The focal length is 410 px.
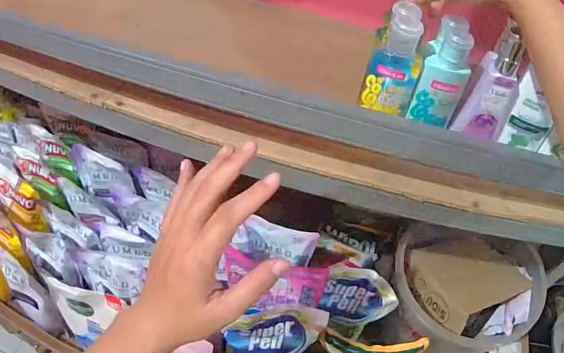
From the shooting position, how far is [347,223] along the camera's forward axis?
815 mm

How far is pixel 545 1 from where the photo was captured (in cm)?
24.5

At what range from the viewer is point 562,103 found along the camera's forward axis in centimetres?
25.4

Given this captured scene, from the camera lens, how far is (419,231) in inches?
25.81

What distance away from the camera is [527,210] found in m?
0.37
